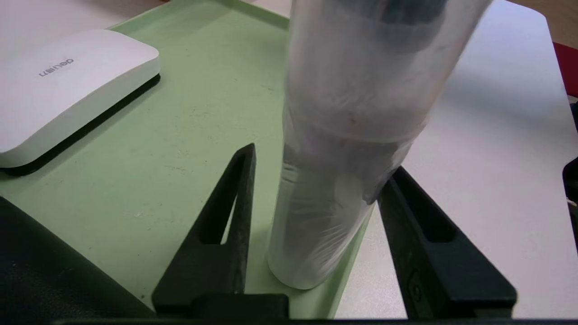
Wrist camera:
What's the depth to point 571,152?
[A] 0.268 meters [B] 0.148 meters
[A]
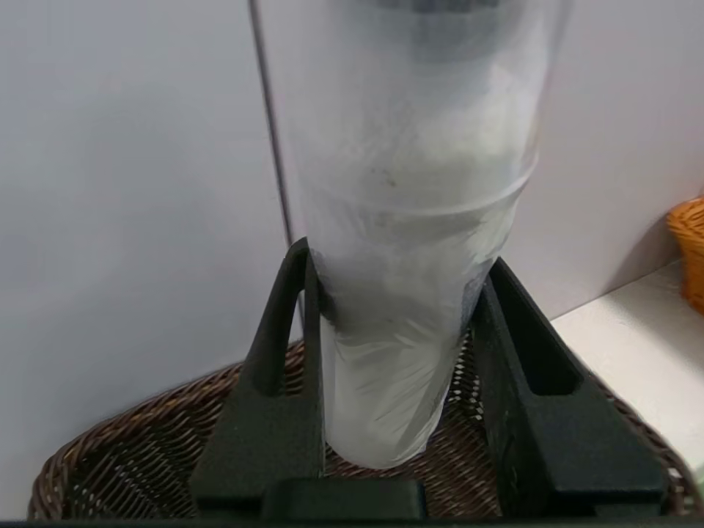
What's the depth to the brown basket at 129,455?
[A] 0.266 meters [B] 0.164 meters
[A]
